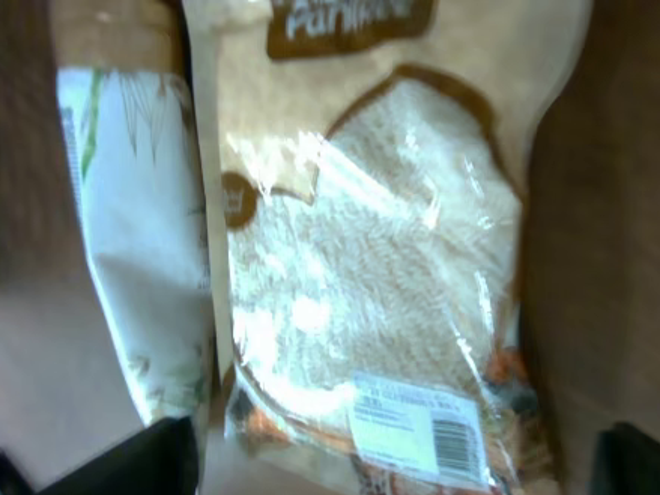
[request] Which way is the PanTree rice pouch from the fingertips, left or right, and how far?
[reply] Left: 0.005 m
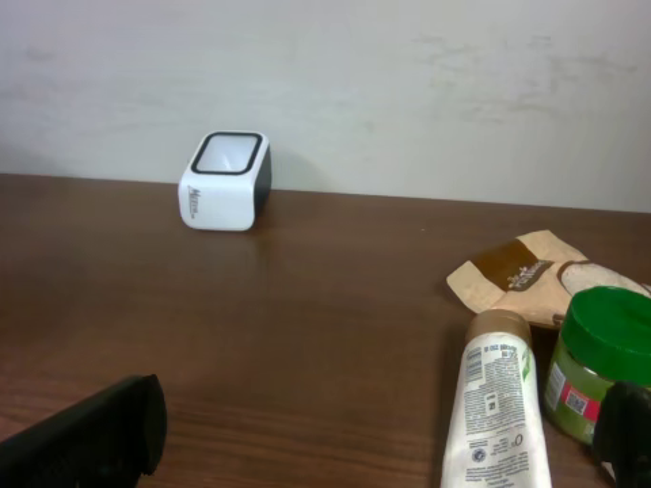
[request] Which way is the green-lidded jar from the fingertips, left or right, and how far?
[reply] Right: 0.145 m
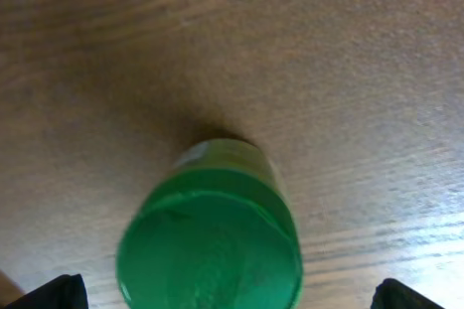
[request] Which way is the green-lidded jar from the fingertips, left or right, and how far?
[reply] Left: 0.005 m
